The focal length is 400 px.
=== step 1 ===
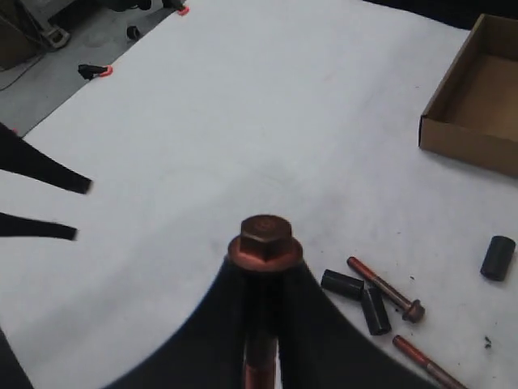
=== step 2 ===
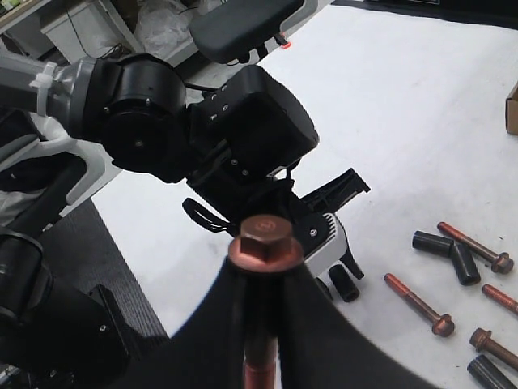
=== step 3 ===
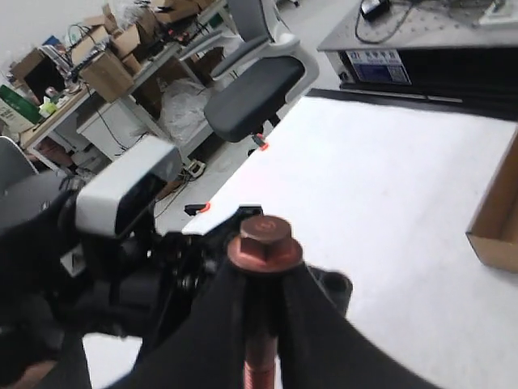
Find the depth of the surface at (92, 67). 2.04 metres
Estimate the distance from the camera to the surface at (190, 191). 2.53 metres
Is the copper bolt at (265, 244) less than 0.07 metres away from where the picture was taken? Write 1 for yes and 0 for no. 0
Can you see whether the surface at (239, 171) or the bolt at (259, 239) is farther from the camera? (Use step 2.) The surface at (239, 171)
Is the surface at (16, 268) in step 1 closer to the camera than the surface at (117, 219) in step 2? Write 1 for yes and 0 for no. 1
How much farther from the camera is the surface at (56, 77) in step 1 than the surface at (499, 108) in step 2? 1.53 metres
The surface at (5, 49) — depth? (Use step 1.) 2.06 metres
